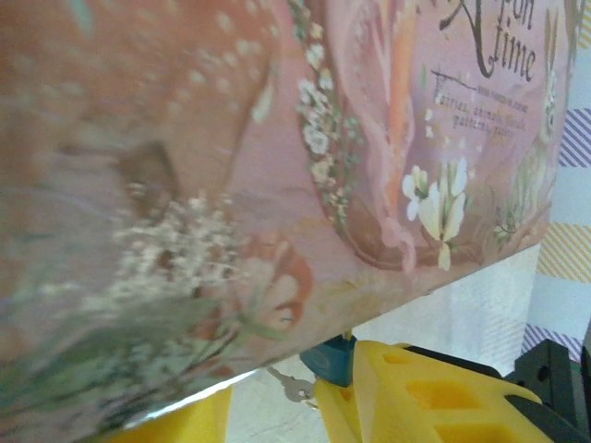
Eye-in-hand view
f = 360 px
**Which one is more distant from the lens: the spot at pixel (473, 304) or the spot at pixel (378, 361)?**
The spot at pixel (473, 304)

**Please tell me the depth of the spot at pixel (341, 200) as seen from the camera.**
6.6 centimeters

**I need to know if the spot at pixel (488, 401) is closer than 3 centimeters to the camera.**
No

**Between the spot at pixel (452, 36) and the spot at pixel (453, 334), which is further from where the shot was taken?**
The spot at pixel (453, 334)

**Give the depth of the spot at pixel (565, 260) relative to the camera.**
56.7 centimeters

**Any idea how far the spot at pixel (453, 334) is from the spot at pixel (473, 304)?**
4.7 centimeters

